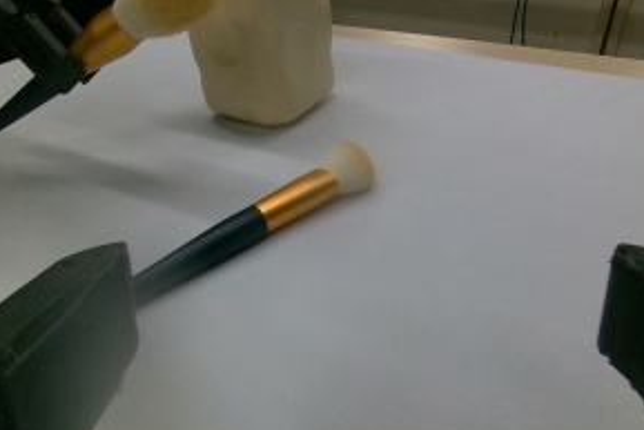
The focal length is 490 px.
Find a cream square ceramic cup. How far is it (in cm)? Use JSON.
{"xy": [261, 38], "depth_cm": 30.1}
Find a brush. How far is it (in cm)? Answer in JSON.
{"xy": [344, 177], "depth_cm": 26.2}
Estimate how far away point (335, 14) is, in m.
1.655
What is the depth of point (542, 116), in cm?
32.3
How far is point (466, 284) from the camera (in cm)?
21.0
